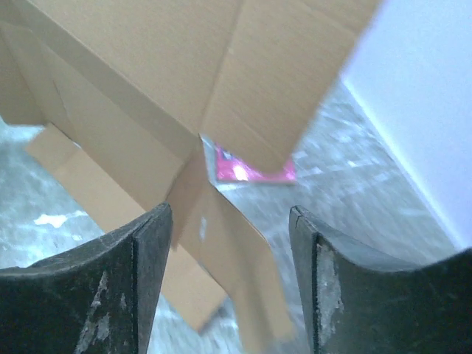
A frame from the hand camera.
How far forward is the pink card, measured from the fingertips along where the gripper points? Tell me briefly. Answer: 229 millimeters more.
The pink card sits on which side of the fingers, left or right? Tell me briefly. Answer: Going by the photo, left.
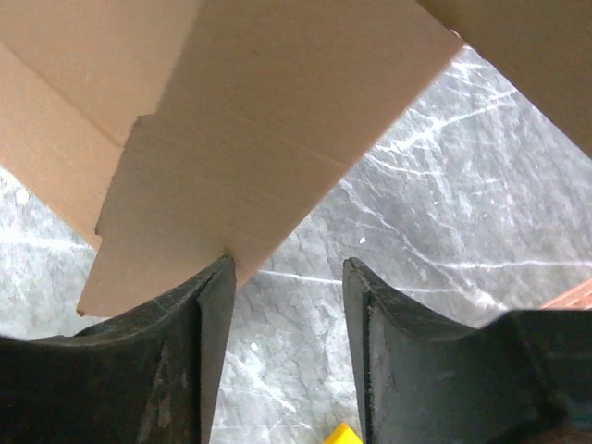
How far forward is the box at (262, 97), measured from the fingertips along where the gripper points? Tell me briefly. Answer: 17 millimeters more.
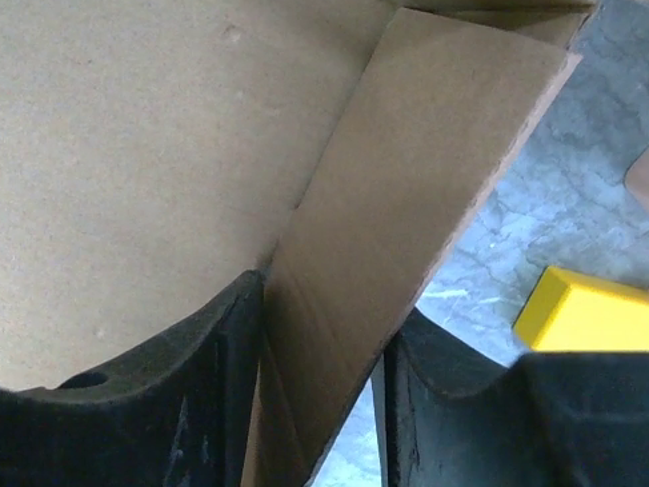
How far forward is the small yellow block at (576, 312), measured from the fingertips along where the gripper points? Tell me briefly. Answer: 8 millimeters more.
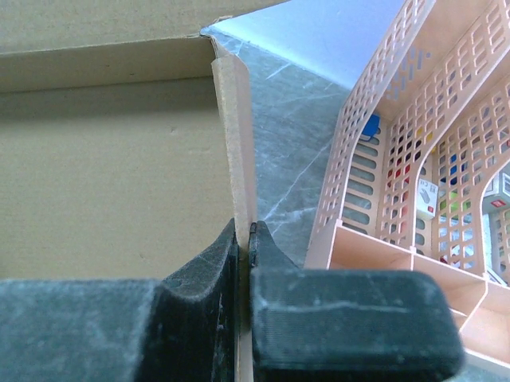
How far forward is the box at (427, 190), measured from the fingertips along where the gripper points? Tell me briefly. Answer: 196 millimeters more.
